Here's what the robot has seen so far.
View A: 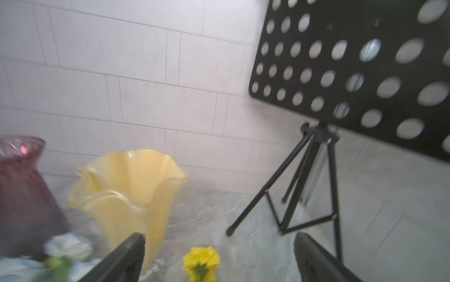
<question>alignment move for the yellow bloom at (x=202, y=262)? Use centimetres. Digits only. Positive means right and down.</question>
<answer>(-3.9, +26.4)</answer>
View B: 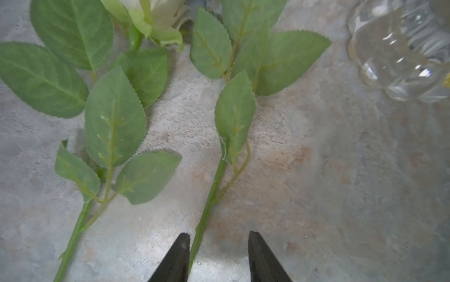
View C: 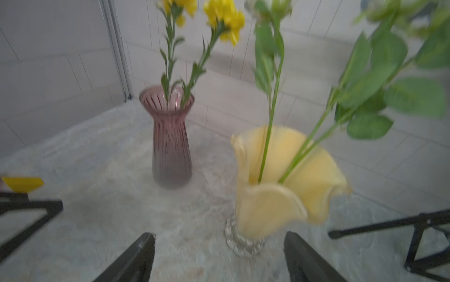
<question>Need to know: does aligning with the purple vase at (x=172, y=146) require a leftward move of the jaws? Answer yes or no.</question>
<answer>yes</answer>
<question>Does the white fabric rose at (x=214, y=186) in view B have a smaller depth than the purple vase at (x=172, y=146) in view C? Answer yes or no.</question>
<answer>yes</answer>
